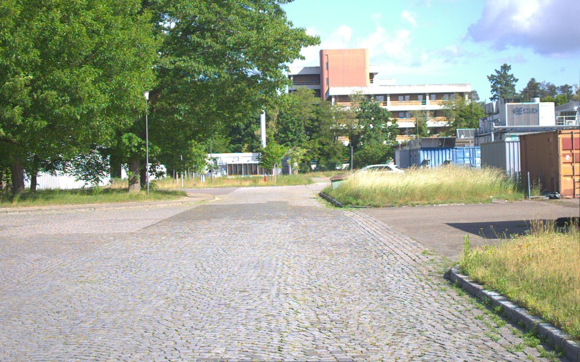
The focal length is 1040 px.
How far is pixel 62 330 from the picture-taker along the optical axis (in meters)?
9.99

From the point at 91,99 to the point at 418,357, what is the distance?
3321 centimetres

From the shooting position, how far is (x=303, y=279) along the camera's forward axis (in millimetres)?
14188

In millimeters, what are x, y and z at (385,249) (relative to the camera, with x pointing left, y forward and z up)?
(-1839, 19600, -1359)

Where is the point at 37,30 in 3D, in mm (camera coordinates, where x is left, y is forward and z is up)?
(9277, 38233, 5378)

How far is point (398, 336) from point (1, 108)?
32.3 m

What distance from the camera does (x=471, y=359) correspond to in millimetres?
8422

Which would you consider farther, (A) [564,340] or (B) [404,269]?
(B) [404,269]

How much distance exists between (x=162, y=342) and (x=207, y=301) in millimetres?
2742

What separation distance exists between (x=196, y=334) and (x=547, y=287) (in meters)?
4.05

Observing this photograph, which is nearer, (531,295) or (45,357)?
(45,357)

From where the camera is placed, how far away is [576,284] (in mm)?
10715

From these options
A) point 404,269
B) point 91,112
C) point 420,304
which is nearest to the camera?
point 420,304

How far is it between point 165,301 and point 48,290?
2252 mm

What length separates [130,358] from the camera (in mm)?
8282

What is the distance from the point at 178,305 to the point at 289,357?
11.3 ft

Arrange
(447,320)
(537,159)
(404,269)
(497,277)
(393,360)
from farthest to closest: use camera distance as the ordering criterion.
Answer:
(537,159) > (404,269) > (497,277) > (447,320) > (393,360)

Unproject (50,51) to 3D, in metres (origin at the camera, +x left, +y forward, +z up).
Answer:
(9.07, 39.56, 4.77)

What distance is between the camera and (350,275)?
589 inches

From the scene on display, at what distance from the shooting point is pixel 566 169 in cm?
3874

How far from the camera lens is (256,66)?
2207 inches

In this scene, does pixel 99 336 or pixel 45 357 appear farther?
pixel 99 336

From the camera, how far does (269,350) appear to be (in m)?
8.52
